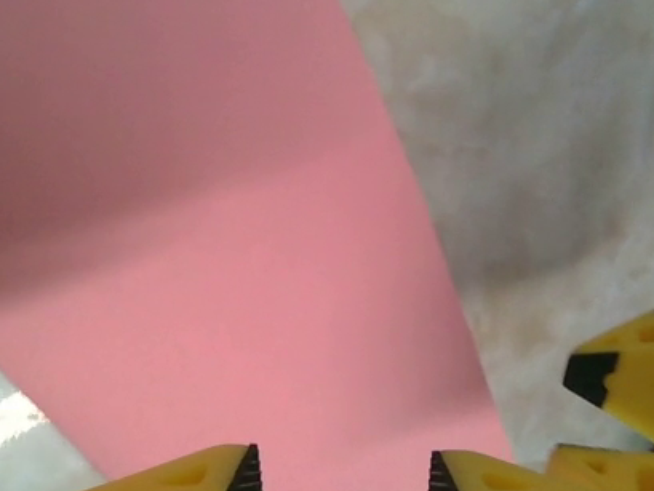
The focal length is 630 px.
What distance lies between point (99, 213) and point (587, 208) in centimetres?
21.5

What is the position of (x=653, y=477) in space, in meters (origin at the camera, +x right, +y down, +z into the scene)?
(0.080, 0.057, 0.151)

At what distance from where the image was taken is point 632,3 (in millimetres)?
255

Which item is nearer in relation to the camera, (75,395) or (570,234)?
(75,395)

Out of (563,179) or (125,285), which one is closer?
(125,285)

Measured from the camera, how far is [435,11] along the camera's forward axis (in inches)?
7.26

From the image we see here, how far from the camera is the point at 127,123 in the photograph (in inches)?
4.81

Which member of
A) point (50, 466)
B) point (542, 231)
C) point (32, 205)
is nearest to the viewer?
point (32, 205)

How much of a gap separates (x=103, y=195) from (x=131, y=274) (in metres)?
0.017

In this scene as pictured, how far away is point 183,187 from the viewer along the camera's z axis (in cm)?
13.1

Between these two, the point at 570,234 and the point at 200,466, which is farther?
the point at 570,234

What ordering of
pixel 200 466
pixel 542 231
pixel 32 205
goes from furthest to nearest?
1. pixel 542 231
2. pixel 32 205
3. pixel 200 466

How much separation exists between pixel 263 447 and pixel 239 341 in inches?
1.26

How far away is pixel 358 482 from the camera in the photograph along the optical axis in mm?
183

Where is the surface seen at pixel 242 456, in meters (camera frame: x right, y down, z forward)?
(-0.011, 0.029, 0.085)

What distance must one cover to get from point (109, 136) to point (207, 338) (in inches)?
1.96

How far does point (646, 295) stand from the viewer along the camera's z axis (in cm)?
33.2

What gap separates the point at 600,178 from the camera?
27.0 centimetres

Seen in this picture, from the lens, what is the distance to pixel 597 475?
154 mm

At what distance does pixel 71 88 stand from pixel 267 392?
84 millimetres

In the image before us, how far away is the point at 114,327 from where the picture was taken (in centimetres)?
13.2

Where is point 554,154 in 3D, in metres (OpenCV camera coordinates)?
(0.088, -0.035, 0.243)
